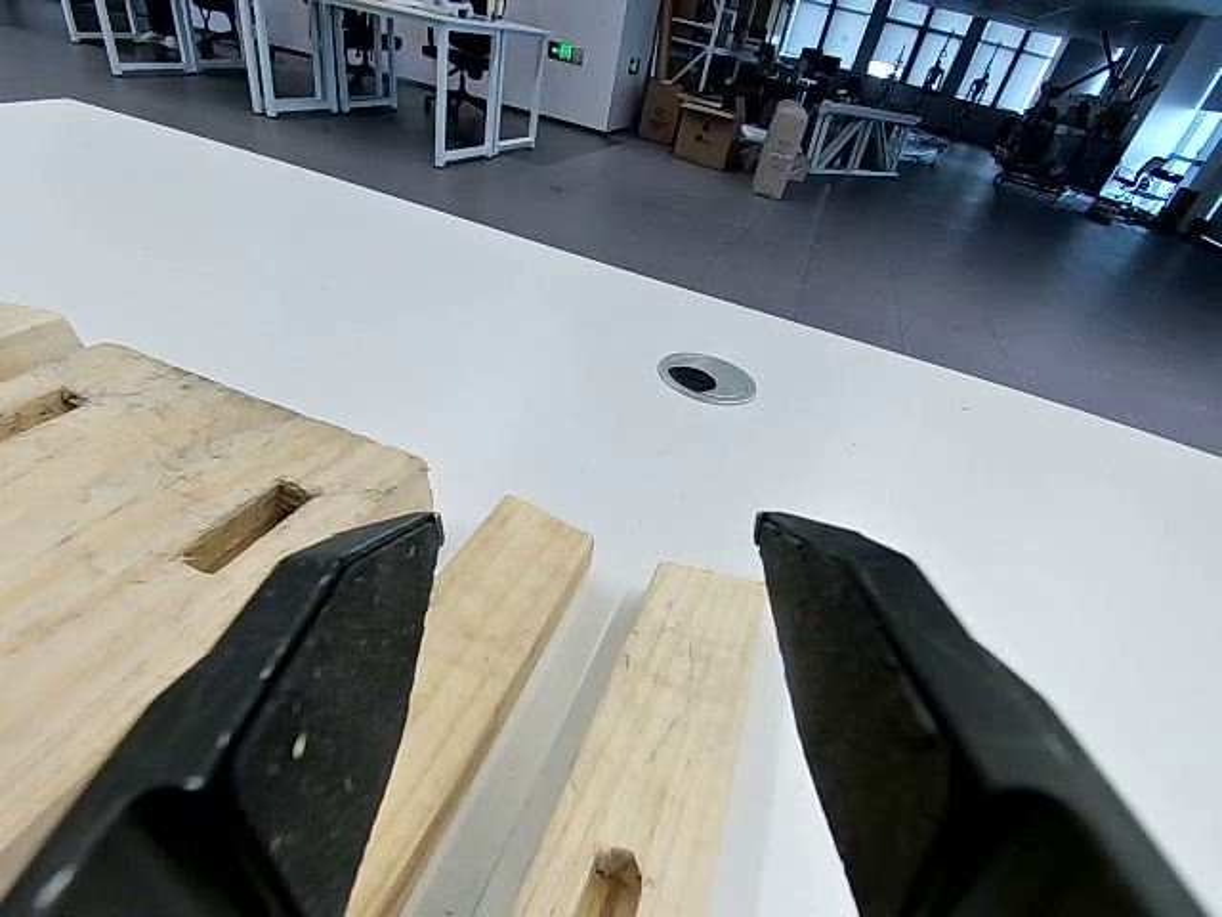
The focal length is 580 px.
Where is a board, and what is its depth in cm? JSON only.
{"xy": [631, 845], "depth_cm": 12.2}
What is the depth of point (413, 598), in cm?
9.0
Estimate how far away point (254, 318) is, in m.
0.315
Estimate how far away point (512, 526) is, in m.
0.190
